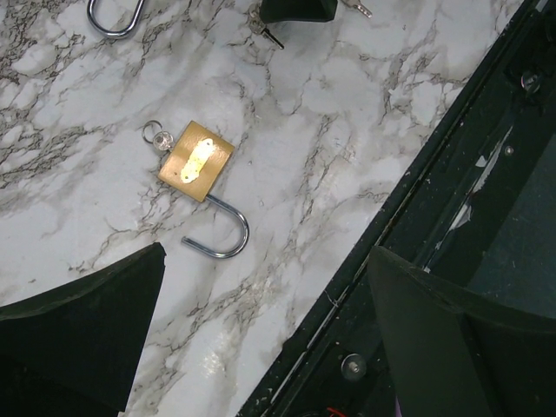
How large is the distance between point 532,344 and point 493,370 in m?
0.013

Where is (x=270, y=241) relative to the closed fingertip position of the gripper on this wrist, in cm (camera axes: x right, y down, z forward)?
(-0.4, 1.2, 21.6)

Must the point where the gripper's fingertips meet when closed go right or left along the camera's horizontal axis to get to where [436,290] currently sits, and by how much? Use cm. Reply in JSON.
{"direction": "right", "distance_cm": 5.0}

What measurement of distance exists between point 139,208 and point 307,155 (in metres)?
0.185

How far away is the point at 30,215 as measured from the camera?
12.29 inches

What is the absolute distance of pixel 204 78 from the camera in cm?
35.3

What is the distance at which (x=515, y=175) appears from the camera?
44.2cm

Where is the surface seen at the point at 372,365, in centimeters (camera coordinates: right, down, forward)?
(10.5, 17.4, 38.6)

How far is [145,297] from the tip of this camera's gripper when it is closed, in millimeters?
51

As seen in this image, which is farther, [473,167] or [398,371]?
[473,167]

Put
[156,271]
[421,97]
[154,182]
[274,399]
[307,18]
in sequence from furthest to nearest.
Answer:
1. [421,97]
2. [274,399]
3. [154,182]
4. [307,18]
5. [156,271]

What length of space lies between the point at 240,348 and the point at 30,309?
30.0cm

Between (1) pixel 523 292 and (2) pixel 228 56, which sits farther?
(1) pixel 523 292

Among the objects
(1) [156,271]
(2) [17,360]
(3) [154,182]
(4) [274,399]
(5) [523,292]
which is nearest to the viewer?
(2) [17,360]

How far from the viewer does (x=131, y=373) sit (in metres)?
0.119

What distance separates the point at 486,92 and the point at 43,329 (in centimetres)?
51.7

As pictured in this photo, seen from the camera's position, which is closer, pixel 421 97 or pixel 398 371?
pixel 398 371

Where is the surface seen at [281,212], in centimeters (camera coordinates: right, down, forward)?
(0.1, 0.0, 36.8)

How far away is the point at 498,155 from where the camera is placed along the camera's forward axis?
43.7 centimetres

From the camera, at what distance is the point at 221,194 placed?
0.354 metres

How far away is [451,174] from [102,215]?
40.0cm

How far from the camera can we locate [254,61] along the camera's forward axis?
36.5 centimetres

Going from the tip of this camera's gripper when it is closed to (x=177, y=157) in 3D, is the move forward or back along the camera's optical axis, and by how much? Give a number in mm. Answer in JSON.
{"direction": "forward", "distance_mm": 180}

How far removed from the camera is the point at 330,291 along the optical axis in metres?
0.382

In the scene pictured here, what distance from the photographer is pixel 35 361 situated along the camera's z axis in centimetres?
7.2

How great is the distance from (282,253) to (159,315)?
14.0cm

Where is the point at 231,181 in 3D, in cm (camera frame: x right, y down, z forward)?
(-5.1, -3.3, 35.7)
